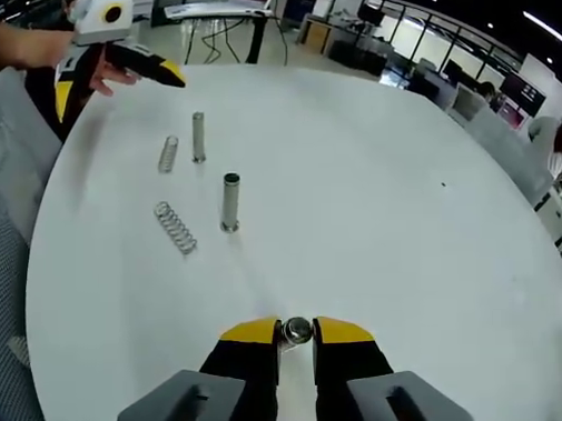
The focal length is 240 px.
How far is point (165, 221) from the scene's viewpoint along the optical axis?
0.632 feet

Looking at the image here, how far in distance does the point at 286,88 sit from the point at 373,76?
14.526ft

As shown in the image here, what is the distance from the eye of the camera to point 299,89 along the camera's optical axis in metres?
0.468

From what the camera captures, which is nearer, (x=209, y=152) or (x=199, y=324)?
(x=199, y=324)

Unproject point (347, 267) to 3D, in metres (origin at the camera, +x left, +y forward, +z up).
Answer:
(-0.060, 0.201, -0.051)

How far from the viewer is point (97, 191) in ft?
0.642

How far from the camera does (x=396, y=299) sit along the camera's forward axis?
7.37 inches

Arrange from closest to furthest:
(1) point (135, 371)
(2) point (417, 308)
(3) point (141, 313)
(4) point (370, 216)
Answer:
(1) point (135, 371)
(3) point (141, 313)
(2) point (417, 308)
(4) point (370, 216)

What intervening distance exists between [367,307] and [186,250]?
159 mm

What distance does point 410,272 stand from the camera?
8.28 inches

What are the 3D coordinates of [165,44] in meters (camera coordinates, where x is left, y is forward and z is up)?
(1.774, 2.600, 2.526)

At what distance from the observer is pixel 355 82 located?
2.054 feet

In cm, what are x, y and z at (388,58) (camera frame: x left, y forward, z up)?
(-218.0, 374.0, 317.1)

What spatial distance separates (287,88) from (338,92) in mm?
143

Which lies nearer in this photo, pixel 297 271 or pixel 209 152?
pixel 297 271

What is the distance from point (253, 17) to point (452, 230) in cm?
63.9

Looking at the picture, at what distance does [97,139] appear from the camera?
0.813 feet

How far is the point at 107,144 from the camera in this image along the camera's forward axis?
0.244 meters

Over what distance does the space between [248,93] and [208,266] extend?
1.124 ft

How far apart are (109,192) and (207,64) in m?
0.454

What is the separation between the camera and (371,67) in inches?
149.99

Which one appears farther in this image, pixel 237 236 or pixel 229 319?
pixel 237 236

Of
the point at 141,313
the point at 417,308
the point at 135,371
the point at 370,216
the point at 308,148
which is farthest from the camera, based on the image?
the point at 308,148
